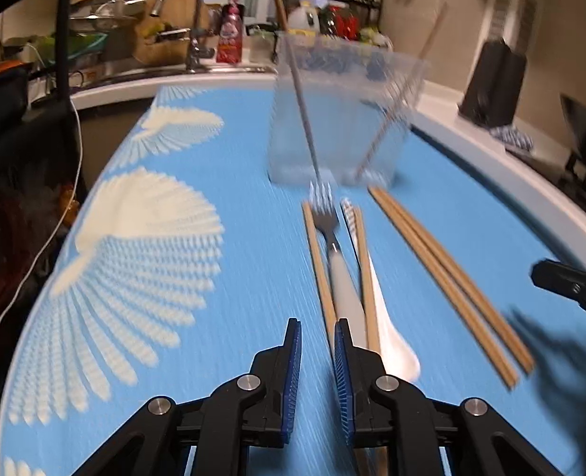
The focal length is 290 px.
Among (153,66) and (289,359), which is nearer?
(289,359)

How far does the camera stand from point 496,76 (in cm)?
48.0

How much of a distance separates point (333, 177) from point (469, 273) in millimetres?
169

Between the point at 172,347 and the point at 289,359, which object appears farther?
the point at 172,347

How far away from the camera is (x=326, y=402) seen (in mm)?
129

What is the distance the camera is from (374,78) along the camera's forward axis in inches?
9.45

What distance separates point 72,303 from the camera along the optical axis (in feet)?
0.499

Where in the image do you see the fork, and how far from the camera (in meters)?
[331,240], 0.226 meters

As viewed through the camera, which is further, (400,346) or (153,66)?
(153,66)

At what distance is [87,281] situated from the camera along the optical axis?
166mm

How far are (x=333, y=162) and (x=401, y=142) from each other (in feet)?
0.261

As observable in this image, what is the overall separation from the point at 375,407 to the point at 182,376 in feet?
0.352

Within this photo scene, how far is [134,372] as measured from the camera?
12.8cm

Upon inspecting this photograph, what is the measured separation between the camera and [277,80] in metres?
0.238

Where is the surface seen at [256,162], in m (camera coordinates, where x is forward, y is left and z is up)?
(0.338, 0.044, 0.090)

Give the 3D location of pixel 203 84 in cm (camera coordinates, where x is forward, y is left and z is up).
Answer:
(60.4, 22.0, 36.5)

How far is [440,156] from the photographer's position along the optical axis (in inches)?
18.44

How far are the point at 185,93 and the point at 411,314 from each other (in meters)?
0.621
